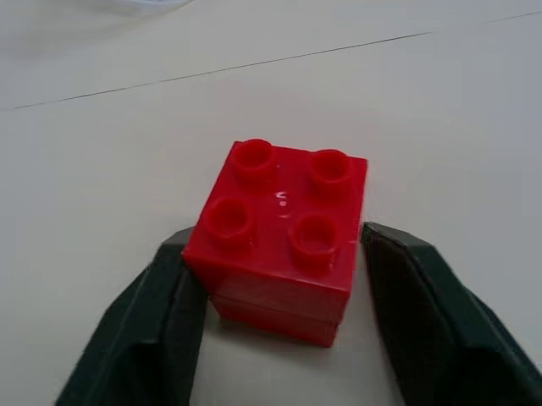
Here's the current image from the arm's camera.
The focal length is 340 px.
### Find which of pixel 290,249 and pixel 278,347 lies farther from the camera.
pixel 278,347

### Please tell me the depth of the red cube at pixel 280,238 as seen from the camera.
7.0 cm

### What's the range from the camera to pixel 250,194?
7.7 cm

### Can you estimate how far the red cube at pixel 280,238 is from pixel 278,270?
0.7 cm

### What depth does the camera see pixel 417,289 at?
6.9 cm

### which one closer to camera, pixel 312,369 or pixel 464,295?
pixel 464,295

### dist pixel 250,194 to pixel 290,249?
1.7 cm

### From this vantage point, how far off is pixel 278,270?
6.6 cm

